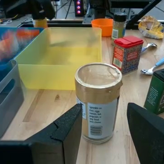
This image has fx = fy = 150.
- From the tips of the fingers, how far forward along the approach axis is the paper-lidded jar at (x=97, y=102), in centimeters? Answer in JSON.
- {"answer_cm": 6.0}
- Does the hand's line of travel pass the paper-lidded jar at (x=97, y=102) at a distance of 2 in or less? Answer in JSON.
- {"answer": true}
